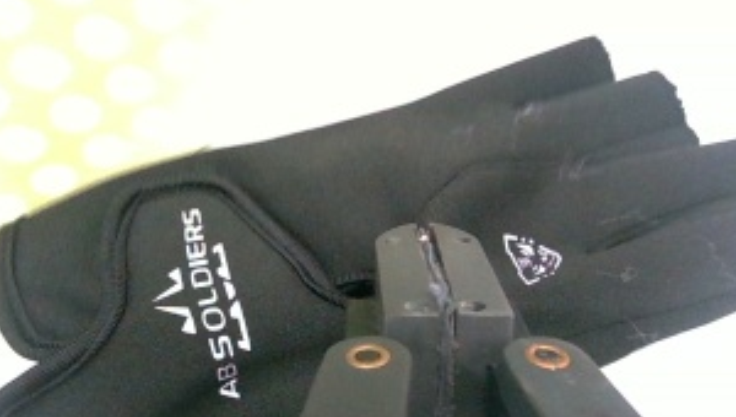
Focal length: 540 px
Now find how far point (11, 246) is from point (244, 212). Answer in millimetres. Around 60 millimeters
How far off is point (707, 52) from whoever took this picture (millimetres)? Around 183 millimeters
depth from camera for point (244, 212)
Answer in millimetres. Around 134 millimeters
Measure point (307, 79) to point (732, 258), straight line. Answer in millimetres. Around 134 millimeters
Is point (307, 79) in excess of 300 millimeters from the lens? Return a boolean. False
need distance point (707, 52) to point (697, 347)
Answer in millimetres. Around 110 millimeters
